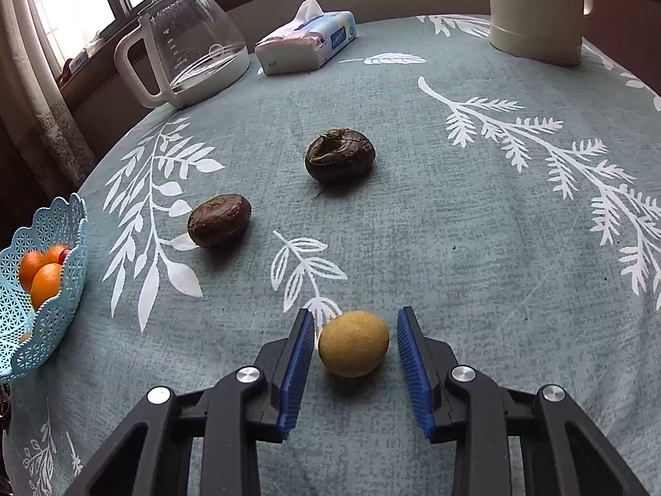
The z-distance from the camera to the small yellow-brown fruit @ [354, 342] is 106 millimetres.
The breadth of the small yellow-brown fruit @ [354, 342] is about 26 millimetres.
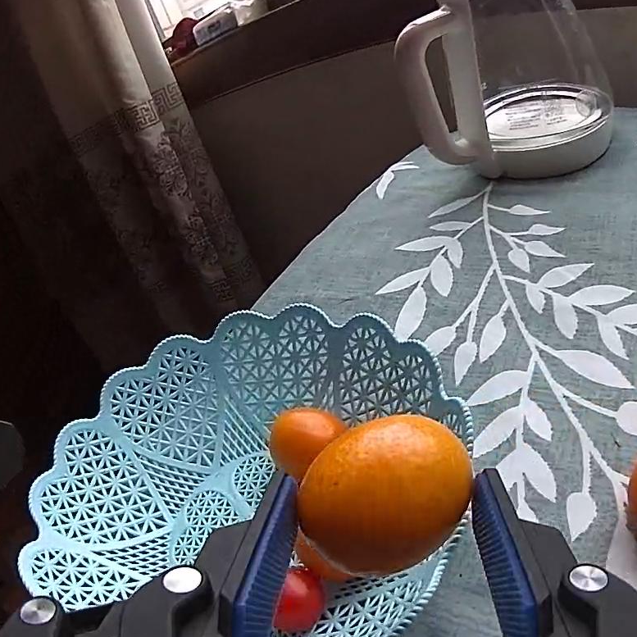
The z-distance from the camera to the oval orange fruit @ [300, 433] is 235 millimetres.
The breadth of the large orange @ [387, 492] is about 43 millimetres.
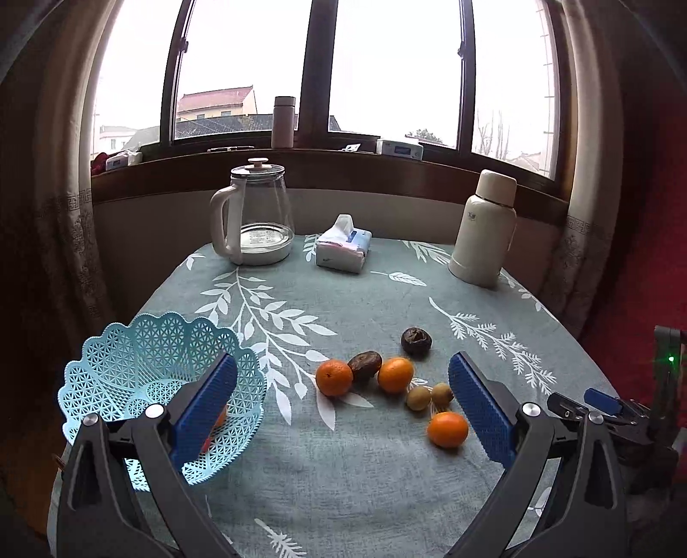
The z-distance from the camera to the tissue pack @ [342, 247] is 507 millimetres.
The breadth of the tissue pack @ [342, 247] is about 99 millimetres.
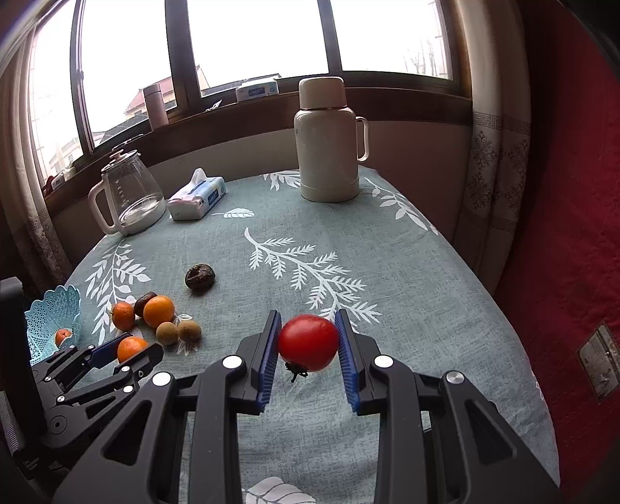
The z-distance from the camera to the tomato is 99 millimetres.
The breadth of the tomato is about 28 millimetres.
